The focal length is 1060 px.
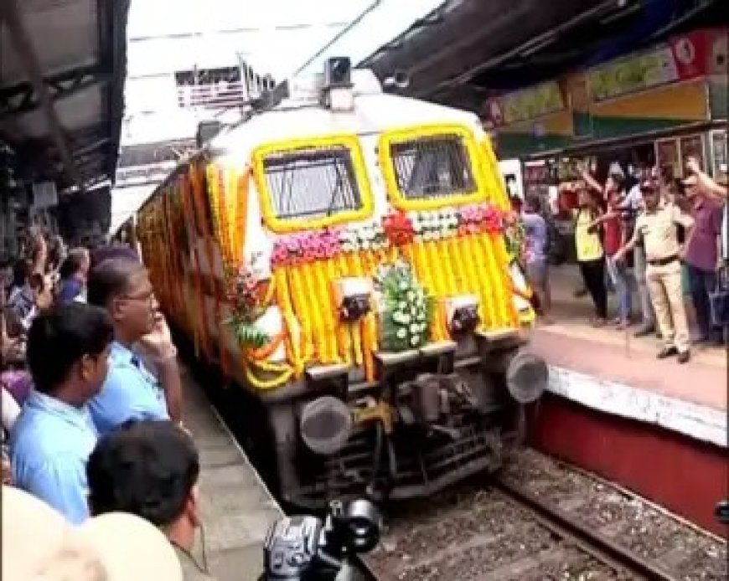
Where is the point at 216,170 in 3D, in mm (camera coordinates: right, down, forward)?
(-627, -510, 4477)

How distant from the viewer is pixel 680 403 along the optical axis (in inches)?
55.1

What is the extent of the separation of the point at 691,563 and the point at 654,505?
95 centimetres

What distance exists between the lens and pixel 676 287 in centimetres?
107

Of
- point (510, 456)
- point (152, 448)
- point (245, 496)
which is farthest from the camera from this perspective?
point (510, 456)

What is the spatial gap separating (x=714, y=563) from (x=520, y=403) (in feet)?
5.45

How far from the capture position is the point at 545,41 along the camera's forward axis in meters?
1.32

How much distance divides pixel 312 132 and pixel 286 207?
358 millimetres

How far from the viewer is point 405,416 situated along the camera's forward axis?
4492mm

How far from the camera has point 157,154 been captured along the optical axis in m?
10.1

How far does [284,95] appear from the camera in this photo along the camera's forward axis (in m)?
4.79

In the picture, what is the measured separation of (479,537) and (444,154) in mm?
1683

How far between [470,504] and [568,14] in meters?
3.83

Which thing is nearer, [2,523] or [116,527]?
[2,523]

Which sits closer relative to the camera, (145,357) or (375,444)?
(145,357)

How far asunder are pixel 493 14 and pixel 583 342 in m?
0.73

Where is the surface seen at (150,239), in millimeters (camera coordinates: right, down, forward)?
(-1822, -431, 8984)

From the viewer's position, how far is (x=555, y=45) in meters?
1.28

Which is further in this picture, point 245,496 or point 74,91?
point 74,91

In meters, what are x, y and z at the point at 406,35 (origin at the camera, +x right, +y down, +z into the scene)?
(0.12, -0.71, 2.92)

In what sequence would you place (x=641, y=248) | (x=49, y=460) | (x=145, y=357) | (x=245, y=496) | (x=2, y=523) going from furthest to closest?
(x=245, y=496), (x=145, y=357), (x=49, y=460), (x=641, y=248), (x=2, y=523)

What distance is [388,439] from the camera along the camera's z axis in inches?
180

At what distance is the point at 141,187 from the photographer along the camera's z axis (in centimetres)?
1327
